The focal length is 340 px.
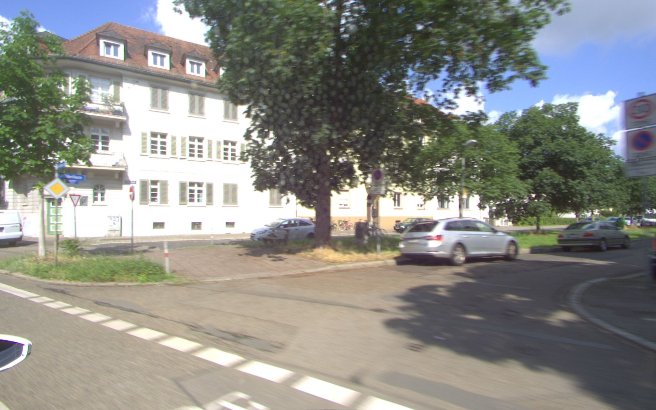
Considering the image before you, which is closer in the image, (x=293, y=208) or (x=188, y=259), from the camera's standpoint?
(x=188, y=259)

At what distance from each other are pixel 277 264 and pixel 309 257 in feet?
4.41

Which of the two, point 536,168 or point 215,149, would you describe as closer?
point 536,168

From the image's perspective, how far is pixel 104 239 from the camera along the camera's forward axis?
20272mm

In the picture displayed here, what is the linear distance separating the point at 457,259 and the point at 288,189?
21.0 ft

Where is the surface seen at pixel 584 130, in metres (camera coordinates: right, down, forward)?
(16.78, -5.07, 21.98)

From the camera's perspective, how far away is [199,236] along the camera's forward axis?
2259 centimetres

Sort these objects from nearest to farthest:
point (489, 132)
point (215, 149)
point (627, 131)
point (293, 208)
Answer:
point (627, 131) → point (489, 132) → point (215, 149) → point (293, 208)

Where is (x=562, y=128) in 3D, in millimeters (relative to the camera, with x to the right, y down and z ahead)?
(15522, -5247, 22245)

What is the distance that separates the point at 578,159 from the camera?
69.0 ft

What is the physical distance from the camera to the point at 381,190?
11.9 m

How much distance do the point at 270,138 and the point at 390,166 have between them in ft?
23.5

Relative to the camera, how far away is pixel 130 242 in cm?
1951

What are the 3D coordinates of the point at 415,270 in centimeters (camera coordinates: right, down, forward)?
(242, 159, 930)

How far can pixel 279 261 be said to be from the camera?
11.0m

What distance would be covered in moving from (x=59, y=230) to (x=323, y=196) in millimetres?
19893

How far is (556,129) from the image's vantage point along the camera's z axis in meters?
22.0

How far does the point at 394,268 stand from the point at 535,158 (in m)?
17.3

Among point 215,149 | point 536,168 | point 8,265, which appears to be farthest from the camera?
point 215,149

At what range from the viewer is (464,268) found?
31.5ft

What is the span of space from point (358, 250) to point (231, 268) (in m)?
4.86

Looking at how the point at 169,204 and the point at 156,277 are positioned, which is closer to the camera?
the point at 156,277

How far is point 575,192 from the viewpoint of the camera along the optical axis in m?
23.5
